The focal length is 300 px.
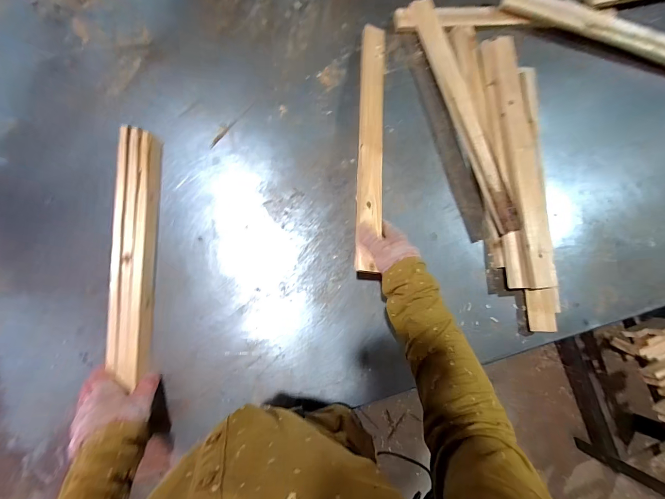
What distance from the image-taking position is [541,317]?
0.54m

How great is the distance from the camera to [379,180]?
0.51 meters

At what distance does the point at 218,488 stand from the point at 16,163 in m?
0.61

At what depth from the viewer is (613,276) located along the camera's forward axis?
1.932ft

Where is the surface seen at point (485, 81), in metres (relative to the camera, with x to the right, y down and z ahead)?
(0.304, -0.333, 0.592)

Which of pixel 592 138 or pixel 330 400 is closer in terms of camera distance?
pixel 330 400

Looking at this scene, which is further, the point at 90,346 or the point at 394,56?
the point at 394,56

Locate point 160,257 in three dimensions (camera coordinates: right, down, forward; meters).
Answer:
(-0.295, 0.013, 0.511)

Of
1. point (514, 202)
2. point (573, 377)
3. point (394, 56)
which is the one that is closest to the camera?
point (514, 202)

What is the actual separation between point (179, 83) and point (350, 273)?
0.47 meters

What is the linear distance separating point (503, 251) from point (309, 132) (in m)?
0.42

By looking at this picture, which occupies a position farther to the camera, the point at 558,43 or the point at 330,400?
the point at 558,43

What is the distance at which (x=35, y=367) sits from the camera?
0.47 meters

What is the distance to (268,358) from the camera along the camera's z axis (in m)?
0.51

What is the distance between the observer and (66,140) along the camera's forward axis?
0.51 meters

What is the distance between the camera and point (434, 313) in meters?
0.40

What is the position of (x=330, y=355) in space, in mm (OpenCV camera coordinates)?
(-3, 185, 518)

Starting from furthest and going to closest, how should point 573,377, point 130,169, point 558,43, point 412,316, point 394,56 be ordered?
point 573,377 > point 558,43 > point 394,56 > point 130,169 > point 412,316

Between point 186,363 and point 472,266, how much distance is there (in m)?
0.54

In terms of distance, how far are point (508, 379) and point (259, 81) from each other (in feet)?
4.55

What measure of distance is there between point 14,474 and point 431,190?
32.29 inches

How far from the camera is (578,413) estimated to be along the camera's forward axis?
1279 millimetres

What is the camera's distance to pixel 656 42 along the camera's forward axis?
64.2 cm
